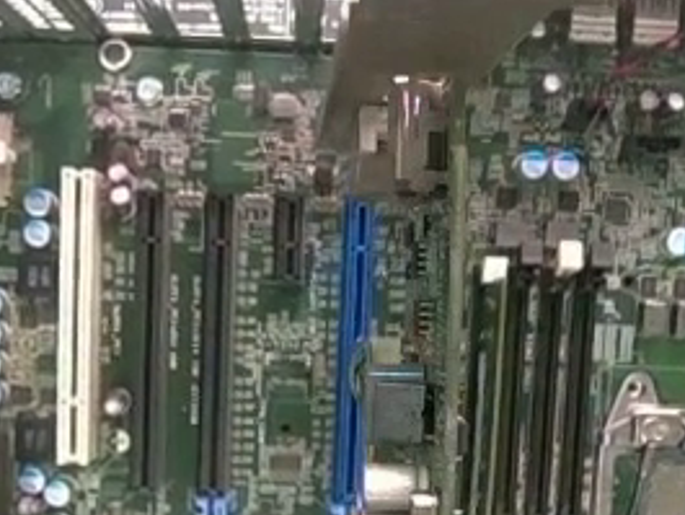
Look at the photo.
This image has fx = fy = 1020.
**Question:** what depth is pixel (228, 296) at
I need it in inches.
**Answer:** The depth is 12.0 inches.

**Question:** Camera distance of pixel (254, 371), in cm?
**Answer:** 30.7 centimeters or so.

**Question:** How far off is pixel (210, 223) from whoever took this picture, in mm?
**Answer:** It's roughly 305 millimeters from the lens.

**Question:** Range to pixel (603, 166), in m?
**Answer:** 0.314 meters, roughly.

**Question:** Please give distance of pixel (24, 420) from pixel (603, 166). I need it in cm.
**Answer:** It's about 19.0 centimeters.

